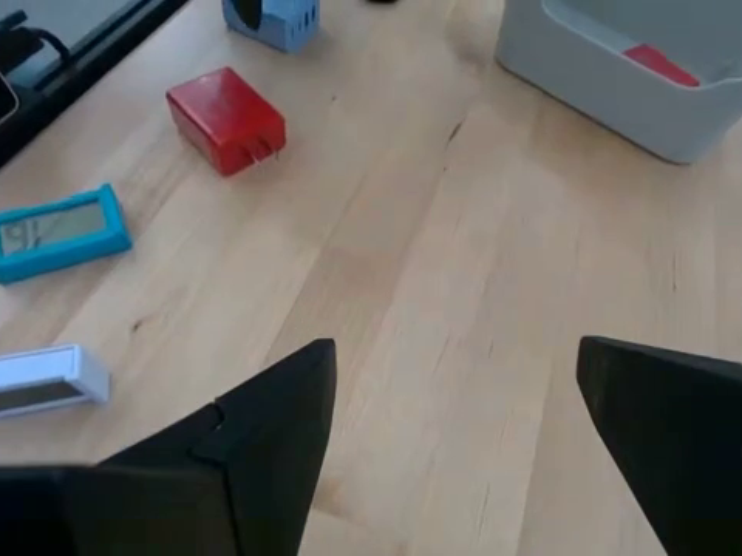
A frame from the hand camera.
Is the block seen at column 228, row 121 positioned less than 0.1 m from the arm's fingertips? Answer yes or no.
No.
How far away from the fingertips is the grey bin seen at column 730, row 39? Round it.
About 0.44 m.
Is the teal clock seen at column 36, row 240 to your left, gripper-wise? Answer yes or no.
Yes.
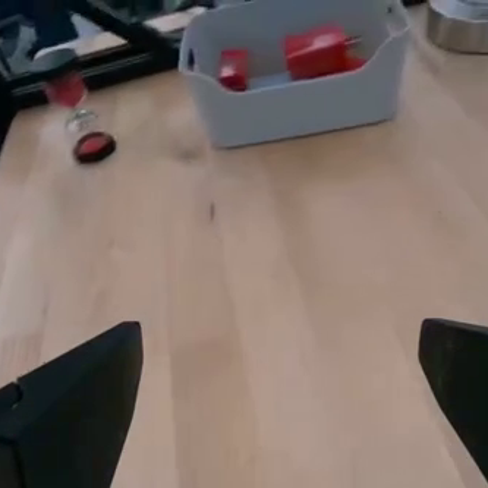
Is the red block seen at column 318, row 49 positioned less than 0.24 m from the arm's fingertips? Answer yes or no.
No.
